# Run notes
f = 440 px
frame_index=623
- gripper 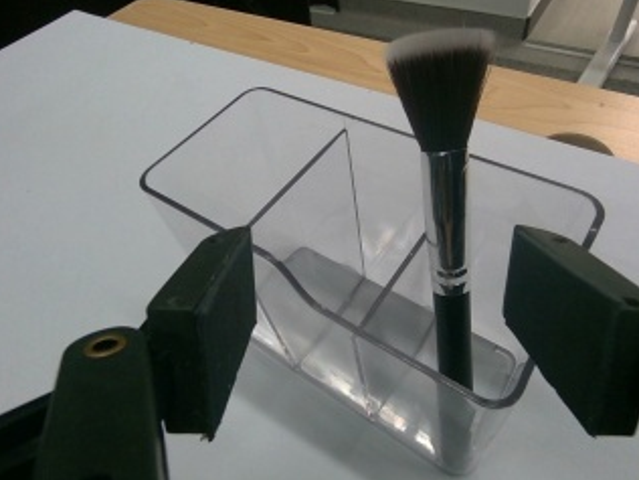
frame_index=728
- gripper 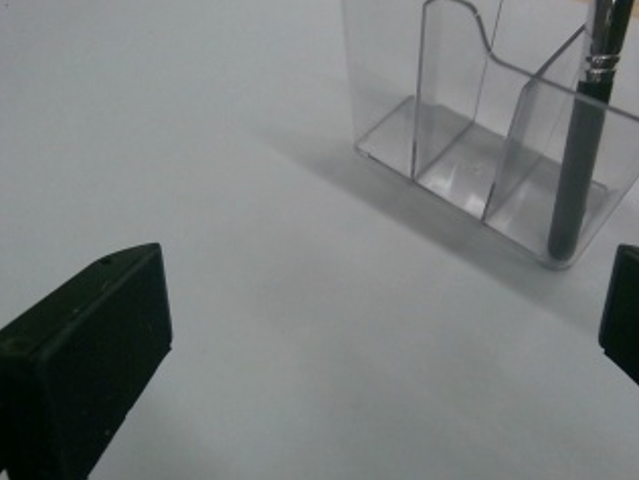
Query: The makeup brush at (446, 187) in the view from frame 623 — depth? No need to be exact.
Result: 122 mm
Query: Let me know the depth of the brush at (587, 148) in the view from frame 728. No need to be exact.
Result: 136 mm
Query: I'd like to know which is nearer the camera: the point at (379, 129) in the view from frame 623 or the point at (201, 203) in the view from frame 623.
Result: the point at (379, 129) in the view from frame 623
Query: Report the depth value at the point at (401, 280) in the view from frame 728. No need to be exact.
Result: 198 mm
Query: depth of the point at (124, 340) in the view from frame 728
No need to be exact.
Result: 76 mm
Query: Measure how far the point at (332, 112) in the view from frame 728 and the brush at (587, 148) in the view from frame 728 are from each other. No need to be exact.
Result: 156 mm
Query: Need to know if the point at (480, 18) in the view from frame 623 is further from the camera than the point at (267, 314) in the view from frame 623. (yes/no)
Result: yes
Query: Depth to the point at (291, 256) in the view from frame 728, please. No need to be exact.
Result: 213 mm
